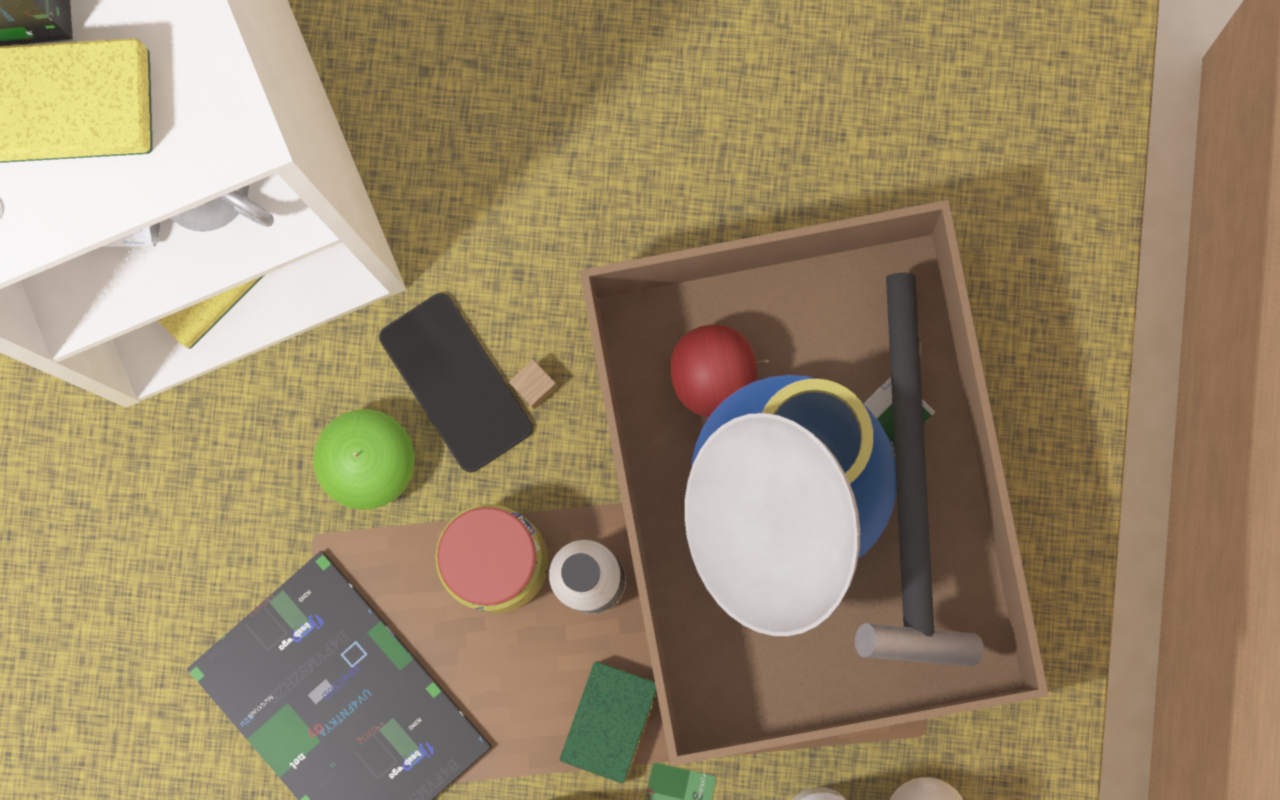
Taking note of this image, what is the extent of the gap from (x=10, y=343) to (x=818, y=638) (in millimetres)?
714

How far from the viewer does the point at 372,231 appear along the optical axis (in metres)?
2.059

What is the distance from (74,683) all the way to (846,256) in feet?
2.437

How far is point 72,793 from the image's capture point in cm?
213.1

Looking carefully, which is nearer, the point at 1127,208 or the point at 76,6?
the point at 76,6

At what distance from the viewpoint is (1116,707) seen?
272.6 cm

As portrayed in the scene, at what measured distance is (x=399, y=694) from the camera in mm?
2115

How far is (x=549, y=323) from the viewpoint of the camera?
7.076 ft

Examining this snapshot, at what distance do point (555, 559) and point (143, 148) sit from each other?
55.2cm

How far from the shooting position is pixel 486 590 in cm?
203.8

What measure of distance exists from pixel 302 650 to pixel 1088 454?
676 mm

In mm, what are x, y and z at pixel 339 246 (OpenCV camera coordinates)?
(-255, -130, 2159)

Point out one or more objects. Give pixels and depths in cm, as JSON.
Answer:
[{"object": "jar", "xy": [491, 558], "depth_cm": 204.1}, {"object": "block", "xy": [533, 384], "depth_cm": 212.4}]

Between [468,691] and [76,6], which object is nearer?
[76,6]

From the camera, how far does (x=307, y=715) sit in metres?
2.116

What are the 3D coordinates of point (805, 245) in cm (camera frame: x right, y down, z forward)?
(13.5, -12.6, 208.3)

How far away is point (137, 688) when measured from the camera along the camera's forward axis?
2138 millimetres

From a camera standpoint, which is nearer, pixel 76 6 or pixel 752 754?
pixel 76 6
